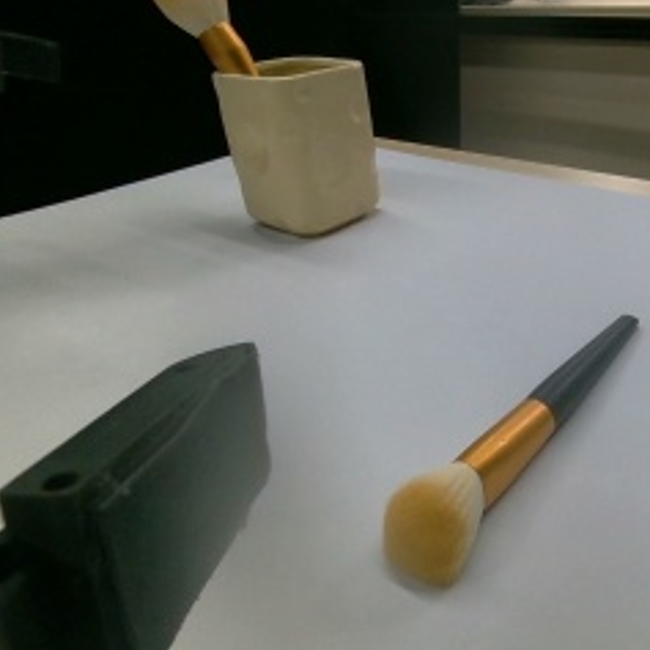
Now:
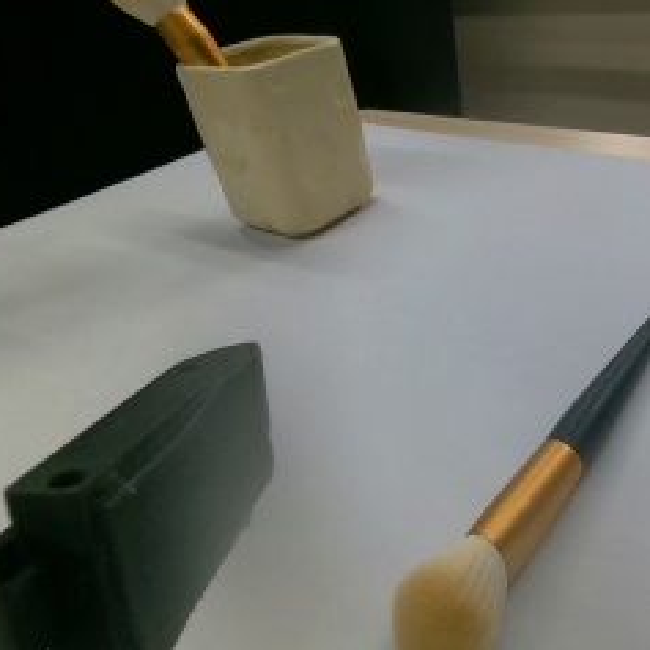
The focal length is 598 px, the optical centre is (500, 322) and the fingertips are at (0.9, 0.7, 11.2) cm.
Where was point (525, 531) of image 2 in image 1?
[501, 468]
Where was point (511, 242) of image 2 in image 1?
[503, 252]
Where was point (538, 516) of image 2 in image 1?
[514, 458]
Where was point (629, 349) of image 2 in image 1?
[602, 338]
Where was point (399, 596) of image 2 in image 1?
[390, 505]
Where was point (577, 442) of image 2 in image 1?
[552, 404]
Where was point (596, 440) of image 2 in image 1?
[569, 405]
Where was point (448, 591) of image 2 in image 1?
[434, 496]
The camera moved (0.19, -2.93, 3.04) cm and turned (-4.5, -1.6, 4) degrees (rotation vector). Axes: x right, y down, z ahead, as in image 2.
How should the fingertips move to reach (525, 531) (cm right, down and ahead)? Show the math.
In image 1: (501, 468)
Lens distortion: small
Without the rotation = (501, 468) rotated by (4.5, 1.6, -4) degrees = (526, 418)
Disparity in y = 418 - 531 = -113 px
Pixels from centre = 418 - 322 = 96 px
Depth = (focal length * move down - pixels from centre * move ahead) / disparity = (598 * (-2.93) - 96 * 3.04) / (-113) = (-1752.14 - 291.84) / (-113) = -2043.98 / (-113) = 18.1 cm
Right of the camera = (x - centre x) * depth / focal length = (525 - 500) * 18.1 / 598 = 0.8 cm
Down from the camera = (y - centre y) * depth / focal length = (531 - 322) * 18.1 / 598 = 6.3 cm
Offset = (right, down, depth) - fingertips = (0.8, 6.3, 18.1) - (0.9, 0.7, 11.2) = (-0.1, 5.6, 6.9) cm
Between the fingers? no
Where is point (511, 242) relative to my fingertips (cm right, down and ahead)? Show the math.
In image 1: (503, 252)
Lens distortion: small
Without the rotation = (503, 252) rotated by (4.5, 1.6, -4) degrees = (513, 203)
Disparity in y = 203 - 242 = -39 px
Pixels from centre = 203 - 322 = -119 px
Depth = (focal length * move down - pixels from centre * move ahead) / disparity = (598 * (-2.93) - (-119) * 3.04) / (-39) = (-1752.14 - (-361.76)) / (-39) = -1390.38 / (-39) = 35.7 cm
Right of the camera = (x - centre x) * depth / focal length = (511 - 500) * 35.7 / 598 = 0.7 cm
Down from the camera = (y - centre y) * depth / focal length = (242 - 322) * 35.7 / 598 = -4.8 cm
Offset = (right, down, depth) - fingertips = (0.7, -4.8, 35.7) - (0.9, 0.7, 11.2) = (-0.2, -5.5, 24.5) cm
Between the fingers? no
